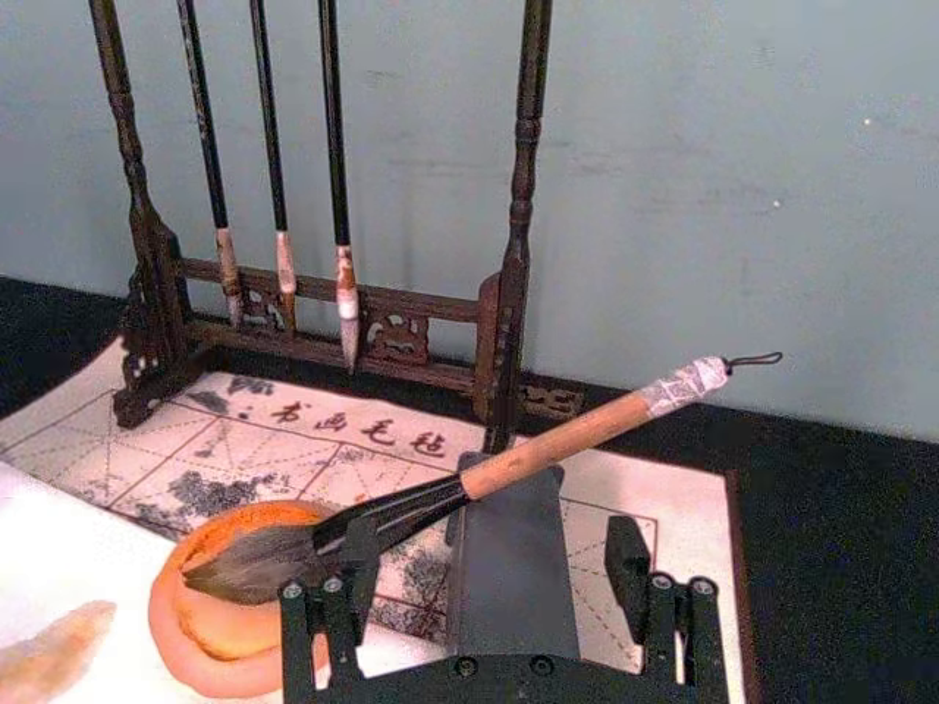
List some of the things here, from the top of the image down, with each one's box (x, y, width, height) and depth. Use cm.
1. dark wooden brush rack: [89, 0, 463, 452], 41.3 cm
2. wooden handle calligraphy brush: [318, 0, 41, 373], 34.1 cm
3. calligraphy felt mat: [0, 342, 742, 359], 38.8 cm
4. wooden handle calligraphy brush: [183, 353, 599, 251], 26.9 cm
5. white paper sheet: [0, 462, 443, 242], 29.9 cm
6. orange ceramic dish: [148, 502, 179, 196], 24.4 cm

